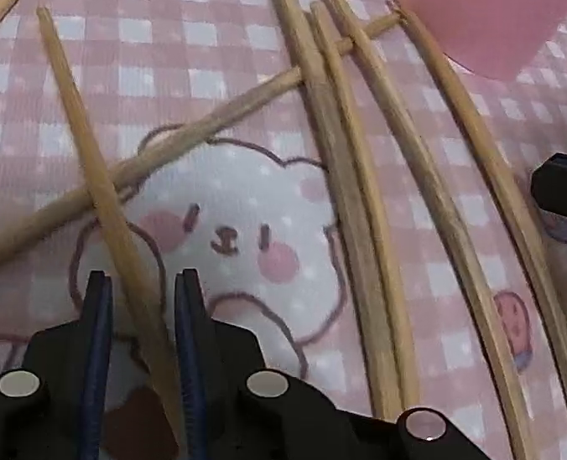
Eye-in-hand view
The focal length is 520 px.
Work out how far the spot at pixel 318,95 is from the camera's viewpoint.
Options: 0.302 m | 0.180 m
0.180 m

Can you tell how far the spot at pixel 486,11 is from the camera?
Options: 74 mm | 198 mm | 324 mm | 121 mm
198 mm

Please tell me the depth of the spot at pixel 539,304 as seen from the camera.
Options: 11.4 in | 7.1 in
7.1 in

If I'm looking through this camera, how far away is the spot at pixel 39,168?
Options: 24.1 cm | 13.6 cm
13.6 cm

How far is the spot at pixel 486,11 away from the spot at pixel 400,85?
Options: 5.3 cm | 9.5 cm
5.3 cm

